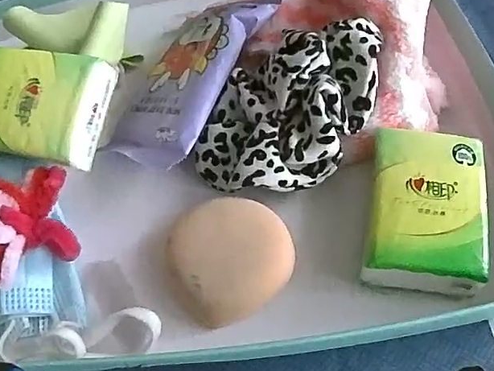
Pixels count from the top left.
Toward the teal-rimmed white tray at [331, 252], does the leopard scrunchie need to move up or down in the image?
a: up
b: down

b

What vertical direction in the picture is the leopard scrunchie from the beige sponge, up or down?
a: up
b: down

a

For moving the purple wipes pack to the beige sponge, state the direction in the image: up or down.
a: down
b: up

a

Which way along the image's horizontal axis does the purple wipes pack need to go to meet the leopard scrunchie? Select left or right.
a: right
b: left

a

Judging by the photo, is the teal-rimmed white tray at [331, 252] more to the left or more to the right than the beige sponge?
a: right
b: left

a

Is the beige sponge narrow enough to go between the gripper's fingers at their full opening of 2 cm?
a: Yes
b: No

b

